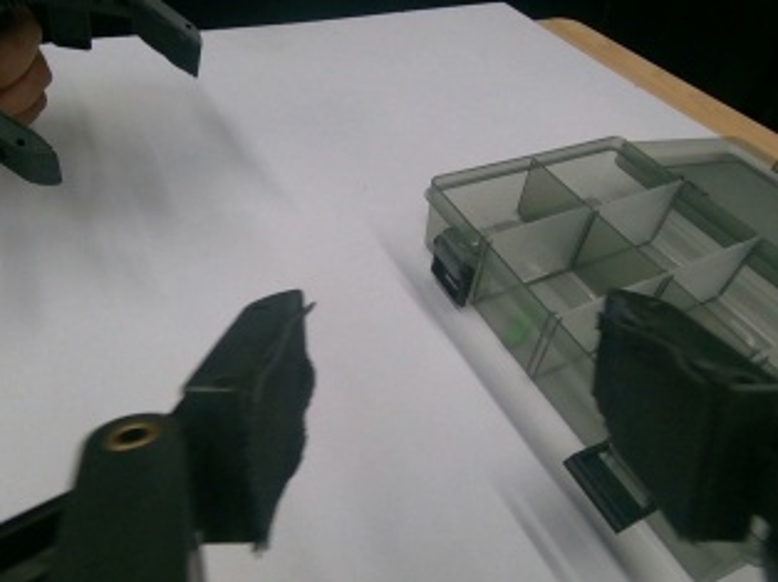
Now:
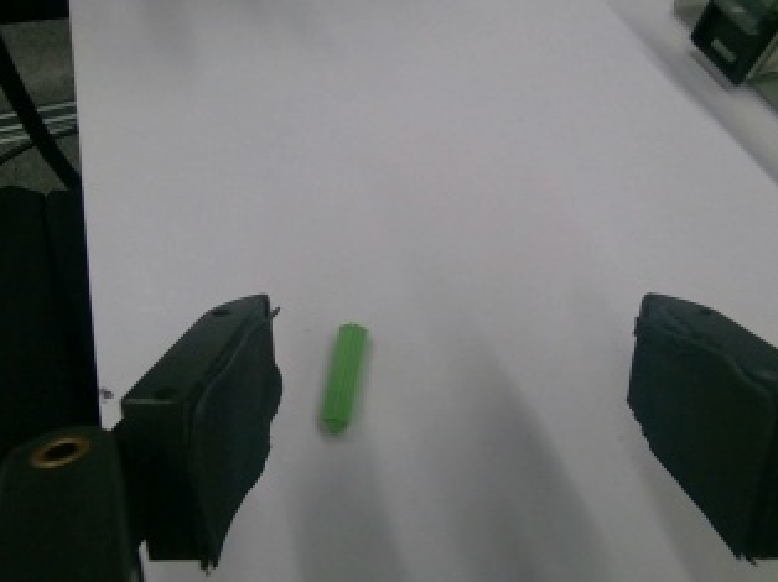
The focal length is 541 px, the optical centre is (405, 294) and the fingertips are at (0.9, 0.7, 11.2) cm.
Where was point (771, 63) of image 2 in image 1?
[483, 288]
